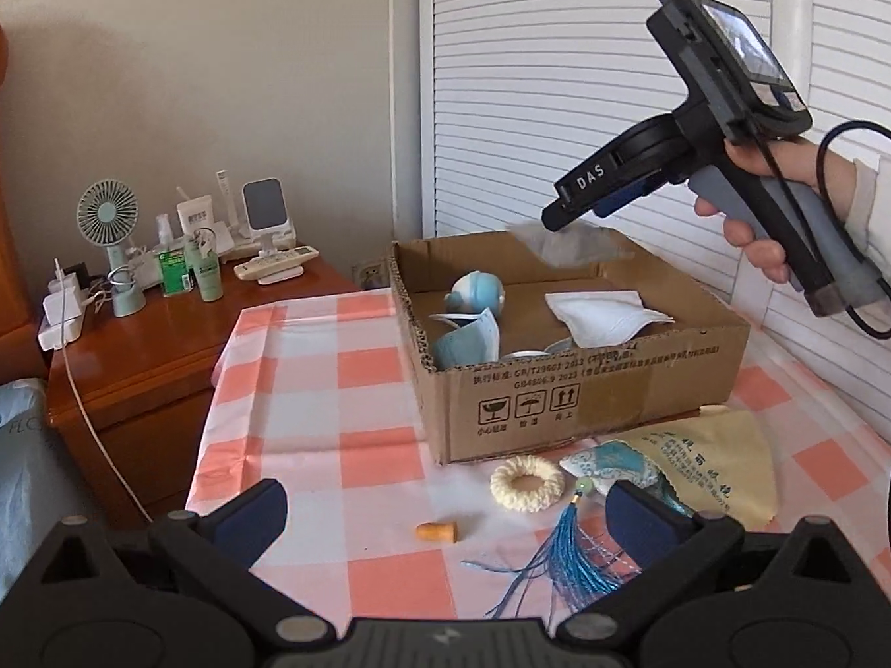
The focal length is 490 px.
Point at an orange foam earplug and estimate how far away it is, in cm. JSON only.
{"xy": [446, 533], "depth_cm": 27.0}
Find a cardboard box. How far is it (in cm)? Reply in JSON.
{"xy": [493, 408], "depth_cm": 30.0}
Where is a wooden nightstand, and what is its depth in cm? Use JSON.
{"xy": [142, 369], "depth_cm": 51.6}
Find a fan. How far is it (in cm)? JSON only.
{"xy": [105, 209], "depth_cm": 57.2}
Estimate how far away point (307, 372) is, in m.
0.41
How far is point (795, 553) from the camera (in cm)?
6.6
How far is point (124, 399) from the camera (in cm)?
50.2
